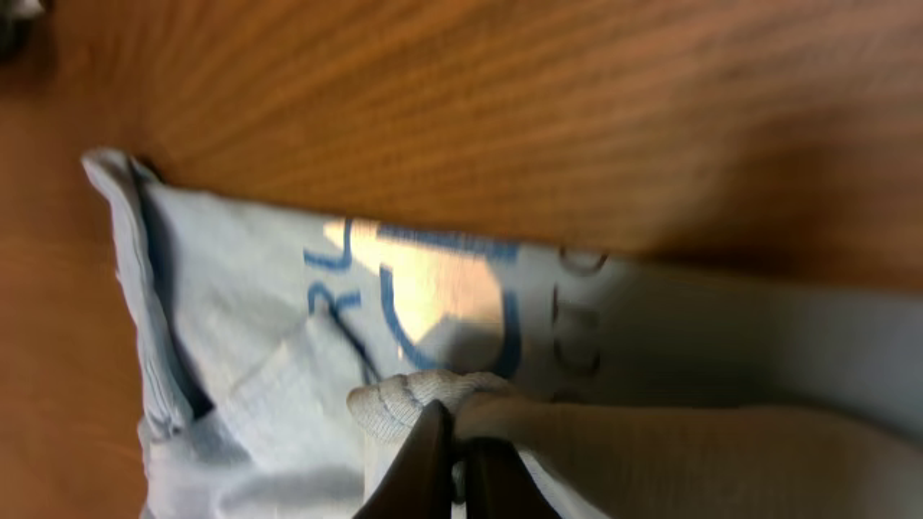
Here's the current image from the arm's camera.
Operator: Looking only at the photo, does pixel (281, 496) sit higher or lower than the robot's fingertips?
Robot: lower
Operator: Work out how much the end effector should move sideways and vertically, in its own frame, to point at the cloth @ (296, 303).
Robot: left by 7.1 centimeters / down by 3.1 centimeters
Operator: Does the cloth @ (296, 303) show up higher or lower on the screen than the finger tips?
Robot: higher
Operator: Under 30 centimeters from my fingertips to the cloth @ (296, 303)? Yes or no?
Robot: yes
